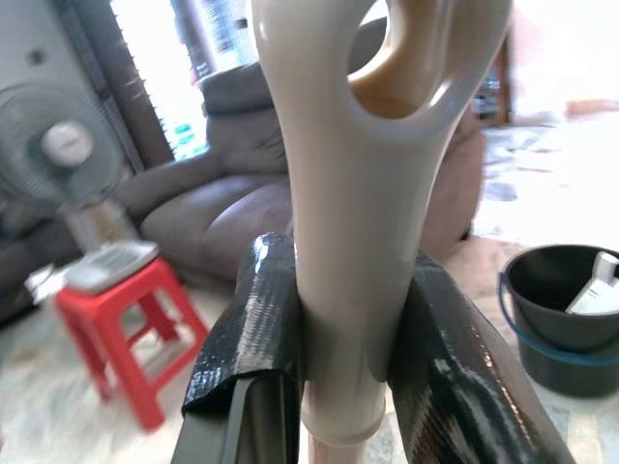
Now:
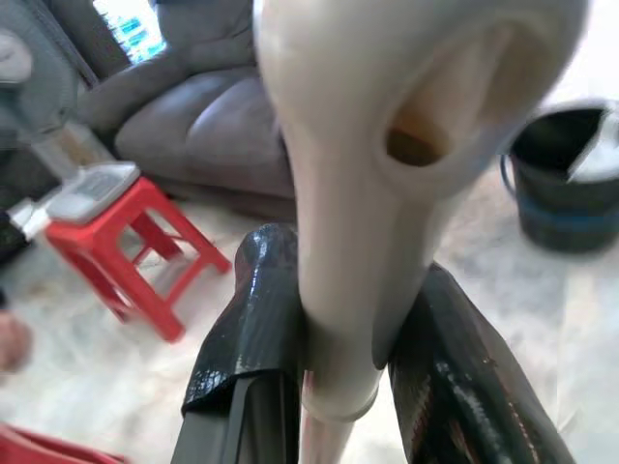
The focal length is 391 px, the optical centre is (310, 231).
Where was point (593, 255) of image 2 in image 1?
[598, 401]
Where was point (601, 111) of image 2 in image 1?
[596, 251]
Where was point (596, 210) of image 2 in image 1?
[596, 350]
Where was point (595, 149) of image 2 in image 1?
[593, 289]
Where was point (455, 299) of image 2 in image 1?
on the gripper
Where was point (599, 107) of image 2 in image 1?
[594, 247]
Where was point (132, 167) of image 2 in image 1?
[152, 247]
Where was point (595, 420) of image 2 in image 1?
out of view
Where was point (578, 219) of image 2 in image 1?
[578, 358]
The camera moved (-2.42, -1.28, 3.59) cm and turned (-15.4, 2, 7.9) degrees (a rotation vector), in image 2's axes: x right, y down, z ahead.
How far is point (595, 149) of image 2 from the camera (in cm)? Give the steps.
Same point in image 1: (593, 289)
Lens distortion: small
Corrected for the turn = (593, 289) rotated by (15.4, -2, -7.9) degrees = (573, 145)
Parallax in x = 573 - 595 = -22 px
Pixels from centre = 573 - 310 = 263 px
Depth = (focal length · move right - pixels from centre · move ahead) / parallax = (391 · (-2.42) - 263 · 3.59) / (-22) = (-946.22 - 944.17) / (-22) = -1890.39 / (-22) = 85.9 cm
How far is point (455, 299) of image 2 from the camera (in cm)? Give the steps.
Same point in image 1: it moves with the camera, so can't triangulate
Depth by eye ≈ 7.0 cm
